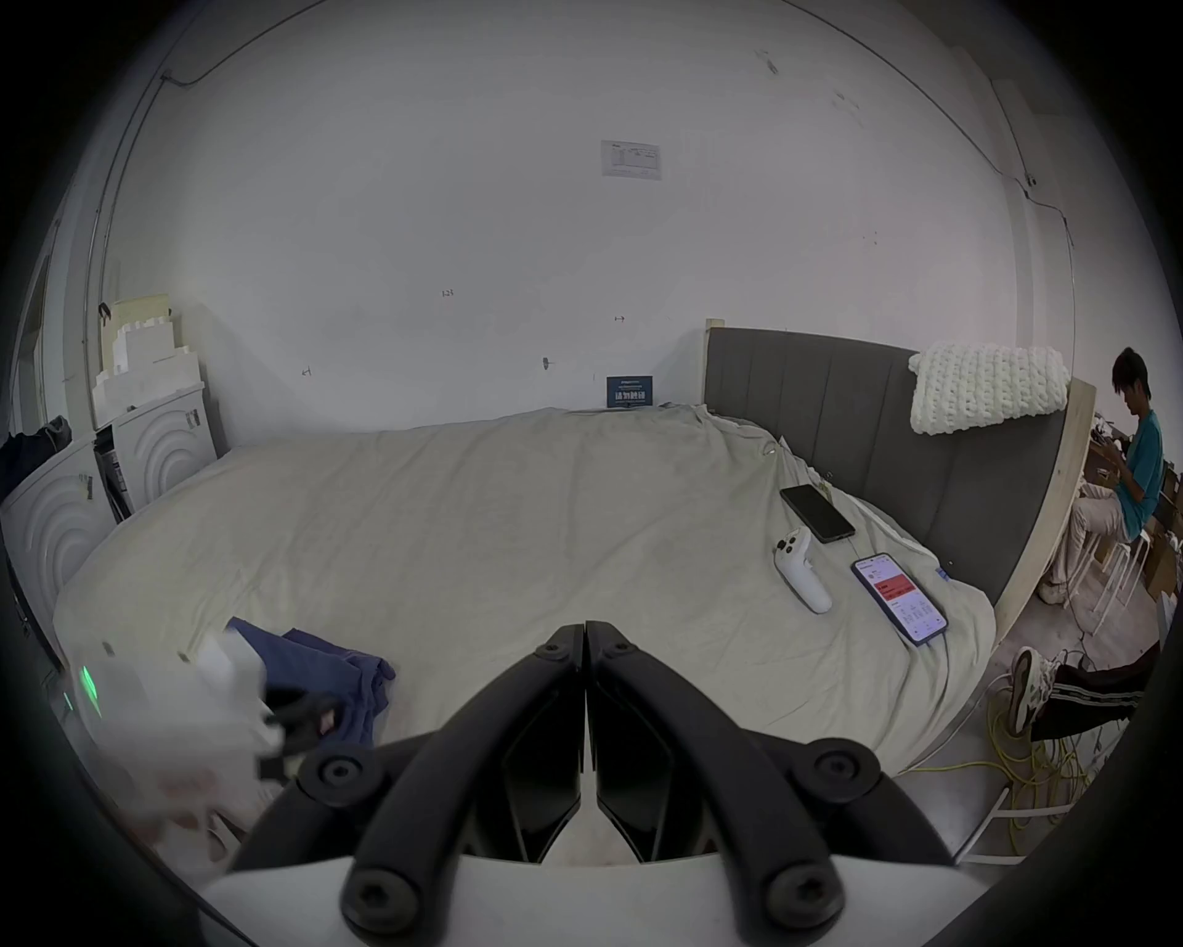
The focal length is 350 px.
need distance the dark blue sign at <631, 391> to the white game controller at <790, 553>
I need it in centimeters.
98.4 cm
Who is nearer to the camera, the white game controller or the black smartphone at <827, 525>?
the white game controller
